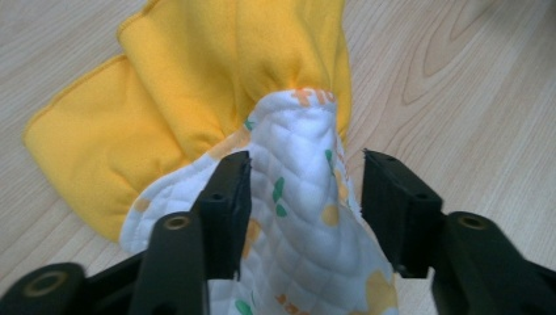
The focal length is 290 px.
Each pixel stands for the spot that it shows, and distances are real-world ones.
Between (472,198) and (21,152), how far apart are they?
27.2 cm

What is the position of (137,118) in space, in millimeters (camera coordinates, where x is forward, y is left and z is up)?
(163, 81, 22)

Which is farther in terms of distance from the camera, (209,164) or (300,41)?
(209,164)

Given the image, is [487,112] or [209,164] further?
[487,112]

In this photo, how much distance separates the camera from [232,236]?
0.239 ft

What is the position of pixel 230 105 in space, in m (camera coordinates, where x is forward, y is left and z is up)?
(0.142, 0.024, 0.026)

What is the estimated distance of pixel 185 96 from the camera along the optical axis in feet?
0.485

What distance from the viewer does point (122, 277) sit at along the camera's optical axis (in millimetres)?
62

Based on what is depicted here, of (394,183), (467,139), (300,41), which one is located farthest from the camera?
(467,139)

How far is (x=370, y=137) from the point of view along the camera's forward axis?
182 mm

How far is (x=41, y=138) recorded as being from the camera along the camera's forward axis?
156mm

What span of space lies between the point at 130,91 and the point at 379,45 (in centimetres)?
16.8

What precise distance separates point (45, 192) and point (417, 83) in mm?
241

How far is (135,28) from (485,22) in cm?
24.4

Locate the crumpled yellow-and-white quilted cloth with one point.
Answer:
(217, 84)

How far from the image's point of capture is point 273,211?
0.289 ft

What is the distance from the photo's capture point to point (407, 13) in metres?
0.210

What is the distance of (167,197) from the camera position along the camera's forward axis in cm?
12.9
